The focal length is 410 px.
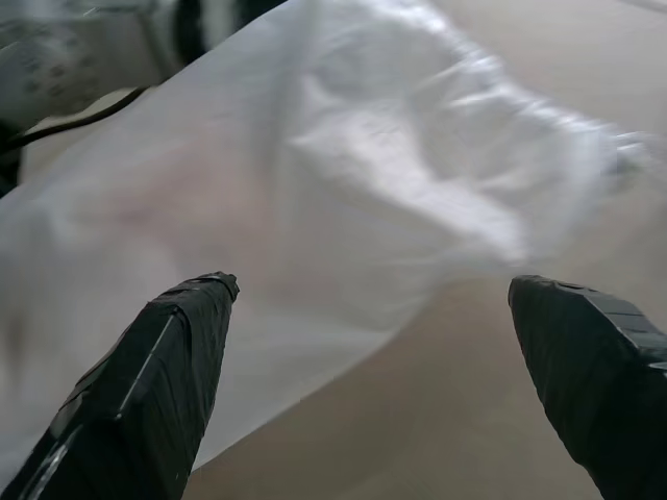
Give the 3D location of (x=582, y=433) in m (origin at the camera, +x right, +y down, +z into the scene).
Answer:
(0.044, 0.032, 0.071)

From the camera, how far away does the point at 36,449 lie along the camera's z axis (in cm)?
5.5

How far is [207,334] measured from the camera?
0.082 meters

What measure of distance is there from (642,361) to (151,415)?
0.234 feet

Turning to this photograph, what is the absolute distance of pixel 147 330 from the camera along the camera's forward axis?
0.067m

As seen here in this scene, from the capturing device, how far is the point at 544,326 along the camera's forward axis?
84 mm

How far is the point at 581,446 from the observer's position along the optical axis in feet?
0.234

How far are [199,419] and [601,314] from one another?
74 millimetres

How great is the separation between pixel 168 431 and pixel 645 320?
79mm

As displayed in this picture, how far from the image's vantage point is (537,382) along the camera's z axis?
87 mm

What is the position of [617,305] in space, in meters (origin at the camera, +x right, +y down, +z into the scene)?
(0.051, 0.010, 0.072)

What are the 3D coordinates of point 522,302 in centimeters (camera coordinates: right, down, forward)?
(4.4, 1.2, 9.4)

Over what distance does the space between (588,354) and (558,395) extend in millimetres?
13

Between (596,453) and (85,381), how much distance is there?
8.1 centimetres

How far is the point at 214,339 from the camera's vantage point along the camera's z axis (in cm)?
8.7

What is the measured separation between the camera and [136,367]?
6.0 cm

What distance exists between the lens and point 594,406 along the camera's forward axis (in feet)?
0.222
